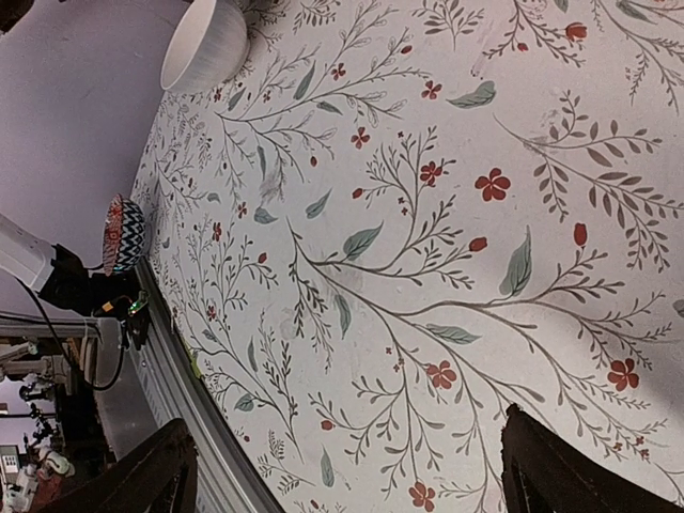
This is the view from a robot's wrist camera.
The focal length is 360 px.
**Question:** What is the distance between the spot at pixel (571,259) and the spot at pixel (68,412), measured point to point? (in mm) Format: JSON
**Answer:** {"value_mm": 3713}

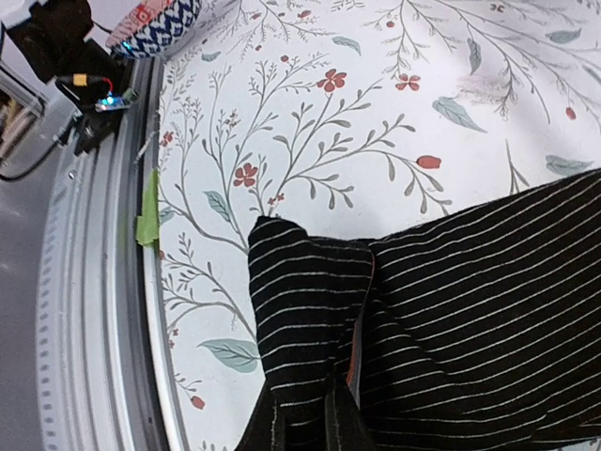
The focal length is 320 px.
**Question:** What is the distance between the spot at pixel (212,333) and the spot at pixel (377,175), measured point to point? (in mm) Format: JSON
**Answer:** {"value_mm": 108}

